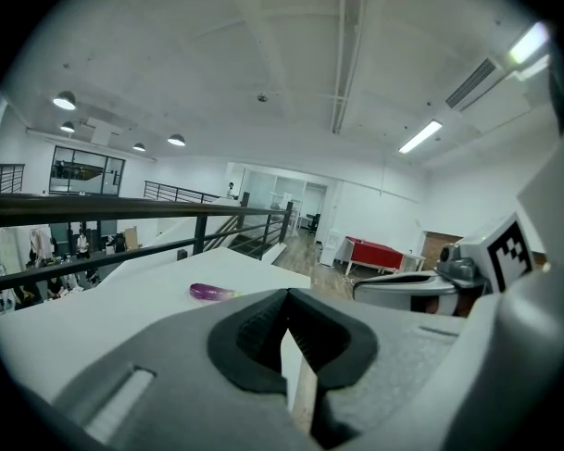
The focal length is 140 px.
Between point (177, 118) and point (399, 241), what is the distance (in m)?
7.688

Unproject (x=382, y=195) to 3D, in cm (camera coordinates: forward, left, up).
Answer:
(319.1, -266.6, 78.8)

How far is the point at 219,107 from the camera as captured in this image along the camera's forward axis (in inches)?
118.49

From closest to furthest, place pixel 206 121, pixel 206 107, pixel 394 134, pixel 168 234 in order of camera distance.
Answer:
pixel 168 234 < pixel 394 134 < pixel 206 107 < pixel 206 121

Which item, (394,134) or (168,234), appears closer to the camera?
(168,234)

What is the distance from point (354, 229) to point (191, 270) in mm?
3752

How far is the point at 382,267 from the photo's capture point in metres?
2.718

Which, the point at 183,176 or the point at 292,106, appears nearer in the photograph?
the point at 292,106

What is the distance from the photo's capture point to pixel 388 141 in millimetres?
2739

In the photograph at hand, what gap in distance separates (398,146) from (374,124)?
1017mm

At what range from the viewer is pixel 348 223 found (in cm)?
350.4

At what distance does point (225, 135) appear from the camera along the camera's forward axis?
3.897 m

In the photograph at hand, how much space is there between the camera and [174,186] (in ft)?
15.873

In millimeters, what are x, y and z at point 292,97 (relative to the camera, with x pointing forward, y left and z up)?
(2480, -204, 2891)

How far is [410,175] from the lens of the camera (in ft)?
9.528

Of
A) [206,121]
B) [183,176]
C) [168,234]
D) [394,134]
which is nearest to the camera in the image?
[168,234]

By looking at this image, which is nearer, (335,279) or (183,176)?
(335,279)

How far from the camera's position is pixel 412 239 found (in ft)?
10.008

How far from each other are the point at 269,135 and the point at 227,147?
143.6cm

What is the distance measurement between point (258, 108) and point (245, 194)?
2564 millimetres

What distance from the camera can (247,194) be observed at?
414.6cm

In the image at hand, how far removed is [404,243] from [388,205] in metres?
1.192

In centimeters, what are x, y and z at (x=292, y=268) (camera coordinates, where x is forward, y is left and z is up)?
(269.5, -19.8, -84.5)
